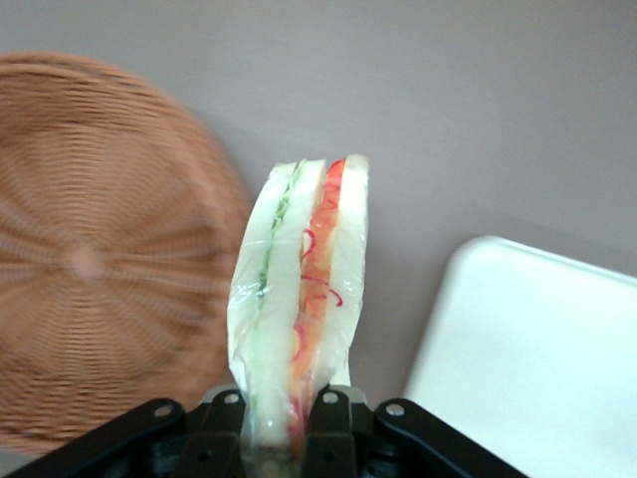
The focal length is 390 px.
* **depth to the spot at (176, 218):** 30 centimetres
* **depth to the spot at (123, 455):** 9 centimetres
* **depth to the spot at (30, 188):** 30 centimetres
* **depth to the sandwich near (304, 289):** 13 centimetres
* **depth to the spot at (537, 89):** 30 centimetres
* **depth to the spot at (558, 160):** 31 centimetres
